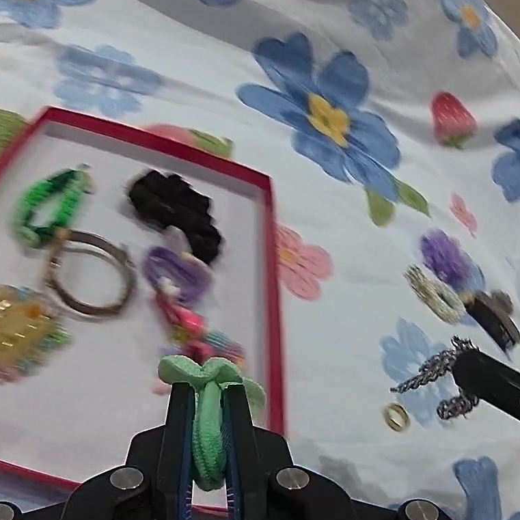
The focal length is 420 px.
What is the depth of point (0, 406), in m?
0.192
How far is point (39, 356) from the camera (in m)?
0.218
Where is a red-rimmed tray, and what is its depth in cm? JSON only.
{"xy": [268, 279], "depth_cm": 30.8}
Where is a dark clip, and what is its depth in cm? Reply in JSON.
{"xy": [496, 320], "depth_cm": 43.3}
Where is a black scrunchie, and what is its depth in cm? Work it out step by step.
Location: (175, 207)
Edge pixels: (133, 180), (223, 240)
Size in pixels = sqrt((223 - 133)**2 + (240 - 180)**2) = 108 px
True size ~ 8.4 cm
Depth = focal length * true size / size in pixels = 420 * 8.4 / 108 = 32.7 cm
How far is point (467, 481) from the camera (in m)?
0.250
